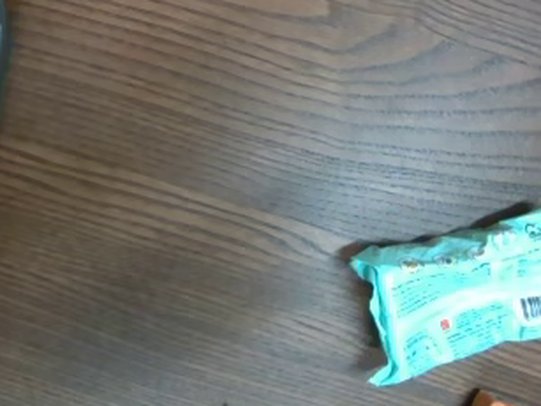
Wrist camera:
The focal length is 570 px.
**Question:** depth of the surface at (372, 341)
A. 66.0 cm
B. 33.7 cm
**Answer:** B

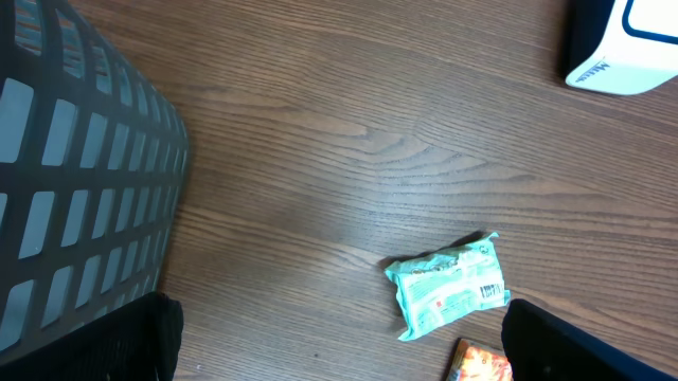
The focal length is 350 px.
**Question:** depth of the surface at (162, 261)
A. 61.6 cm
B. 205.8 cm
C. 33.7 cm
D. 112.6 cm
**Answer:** C

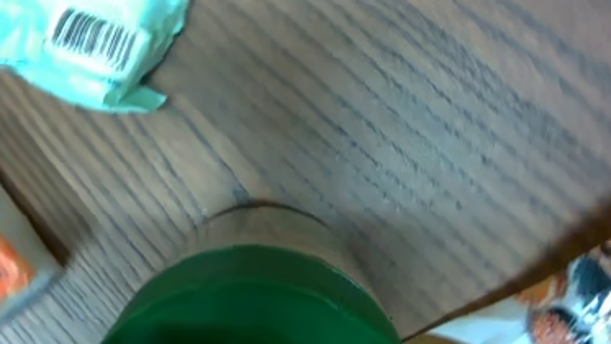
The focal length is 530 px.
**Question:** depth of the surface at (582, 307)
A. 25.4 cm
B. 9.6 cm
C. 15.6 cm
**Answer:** C

